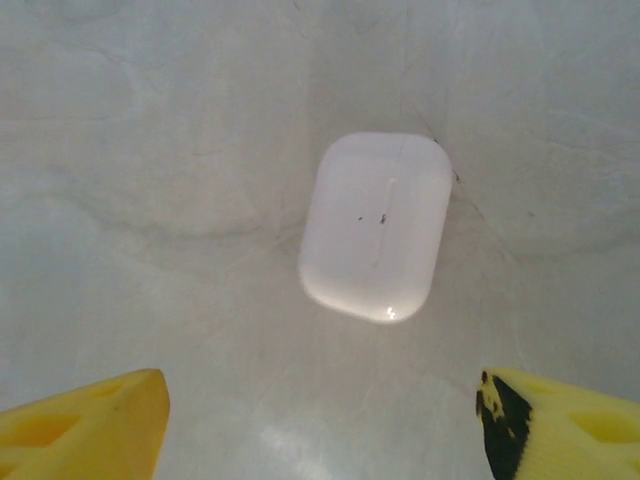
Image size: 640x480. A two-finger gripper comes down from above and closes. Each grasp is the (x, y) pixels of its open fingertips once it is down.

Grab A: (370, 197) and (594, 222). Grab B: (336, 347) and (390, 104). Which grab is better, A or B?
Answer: B

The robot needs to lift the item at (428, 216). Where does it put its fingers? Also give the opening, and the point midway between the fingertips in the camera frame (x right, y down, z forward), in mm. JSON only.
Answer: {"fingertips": [[295, 212], [479, 246]], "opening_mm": 67, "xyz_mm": [22, -5, 137]}

